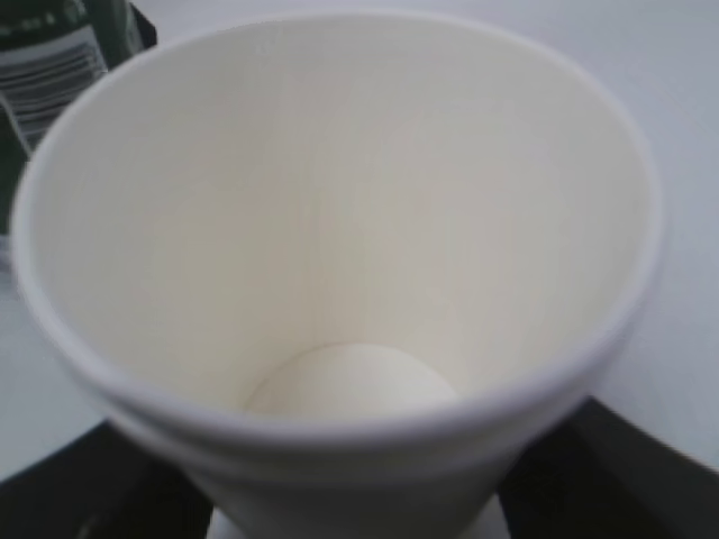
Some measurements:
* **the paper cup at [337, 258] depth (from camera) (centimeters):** 13.4
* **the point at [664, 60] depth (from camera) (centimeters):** 29.4
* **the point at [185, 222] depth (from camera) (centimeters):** 10.4
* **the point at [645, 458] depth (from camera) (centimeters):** 7.1
